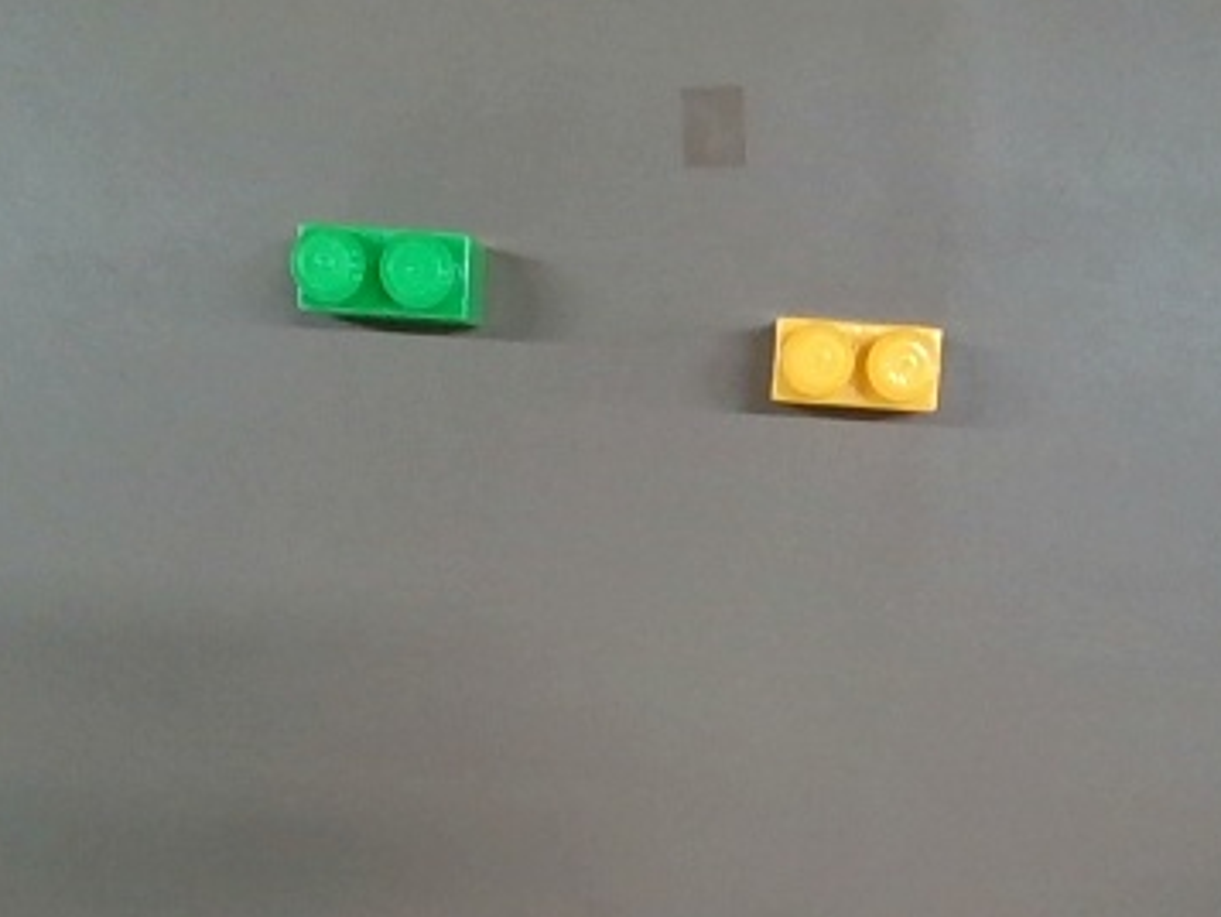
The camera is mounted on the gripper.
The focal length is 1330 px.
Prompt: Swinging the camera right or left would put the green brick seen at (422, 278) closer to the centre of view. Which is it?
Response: Left.

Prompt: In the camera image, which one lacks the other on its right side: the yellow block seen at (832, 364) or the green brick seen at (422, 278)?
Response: The yellow block.

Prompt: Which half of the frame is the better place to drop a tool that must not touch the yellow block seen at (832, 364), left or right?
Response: Left.

